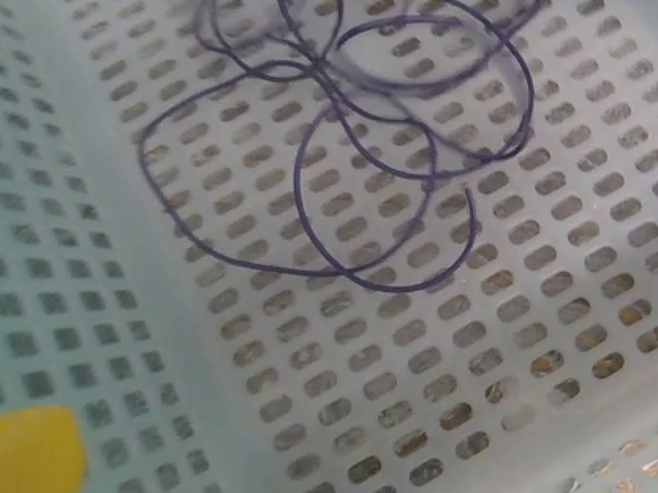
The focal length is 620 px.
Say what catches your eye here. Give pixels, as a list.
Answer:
- dark purple cable (367, 90)

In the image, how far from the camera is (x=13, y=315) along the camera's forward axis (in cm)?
15.3

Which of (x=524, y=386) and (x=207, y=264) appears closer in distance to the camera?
(x=524, y=386)

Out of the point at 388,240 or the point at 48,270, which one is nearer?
the point at 48,270

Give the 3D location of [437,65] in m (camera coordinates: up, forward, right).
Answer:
(0.062, 0.208, 0.037)

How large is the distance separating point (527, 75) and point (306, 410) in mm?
131

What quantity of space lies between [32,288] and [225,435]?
0.233 feet

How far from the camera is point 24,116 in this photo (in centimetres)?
19.6

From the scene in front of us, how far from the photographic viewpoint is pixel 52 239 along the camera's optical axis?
0.587ft

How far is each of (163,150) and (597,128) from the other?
146 mm

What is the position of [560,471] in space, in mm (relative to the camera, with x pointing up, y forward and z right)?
(-68, 186, 70)

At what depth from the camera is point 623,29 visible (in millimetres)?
201

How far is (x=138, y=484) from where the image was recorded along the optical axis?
0.521ft

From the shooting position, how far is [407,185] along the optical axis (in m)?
0.20

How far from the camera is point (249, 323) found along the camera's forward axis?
201 mm

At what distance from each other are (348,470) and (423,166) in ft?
0.32

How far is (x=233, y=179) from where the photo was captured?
21.1 cm
